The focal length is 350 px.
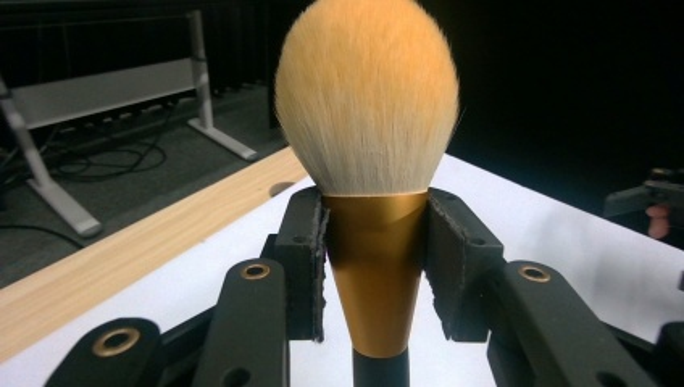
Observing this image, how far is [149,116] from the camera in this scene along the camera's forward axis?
76.74 inches

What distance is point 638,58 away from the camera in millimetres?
529

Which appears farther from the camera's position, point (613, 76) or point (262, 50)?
point (262, 50)

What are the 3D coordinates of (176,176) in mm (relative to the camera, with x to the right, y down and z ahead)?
(-740, -72, 1573)

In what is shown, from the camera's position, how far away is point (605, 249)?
17.63 inches

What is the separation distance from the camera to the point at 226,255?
0.359 metres

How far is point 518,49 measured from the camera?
620mm

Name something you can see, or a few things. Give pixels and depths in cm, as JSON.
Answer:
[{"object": "gold ferrule", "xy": [375, 270], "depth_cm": 8.7}]

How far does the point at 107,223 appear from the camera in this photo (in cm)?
129.9

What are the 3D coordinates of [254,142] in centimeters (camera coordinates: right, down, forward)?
(-45.6, -26.4, 184.7)

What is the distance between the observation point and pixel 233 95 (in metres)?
2.275

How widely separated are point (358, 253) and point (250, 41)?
8.171 ft

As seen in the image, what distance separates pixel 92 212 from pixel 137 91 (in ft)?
1.875

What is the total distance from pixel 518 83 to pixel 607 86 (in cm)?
13.5

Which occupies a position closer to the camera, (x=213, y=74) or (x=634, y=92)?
(x=634, y=92)

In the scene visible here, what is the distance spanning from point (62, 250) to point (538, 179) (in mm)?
1461

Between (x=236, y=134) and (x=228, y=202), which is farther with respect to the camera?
(x=236, y=134)

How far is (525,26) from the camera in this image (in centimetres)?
60.0
